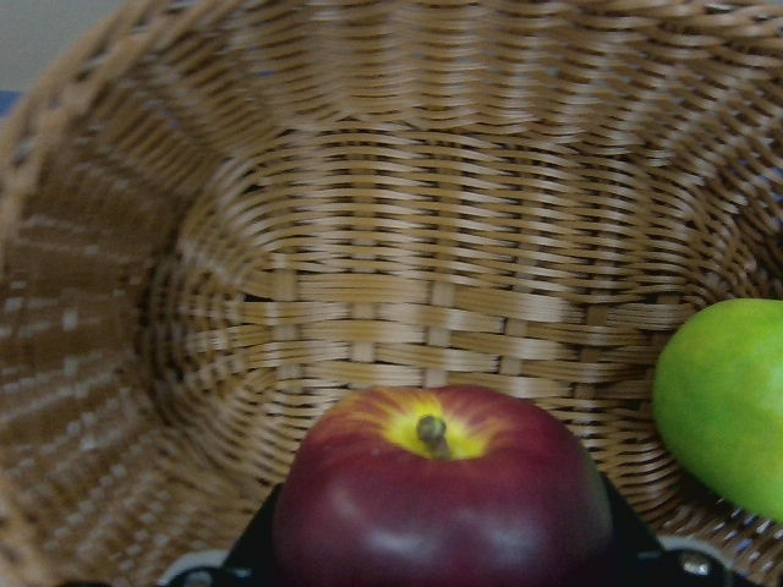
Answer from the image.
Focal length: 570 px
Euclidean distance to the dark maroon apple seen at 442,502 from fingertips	0.05 m
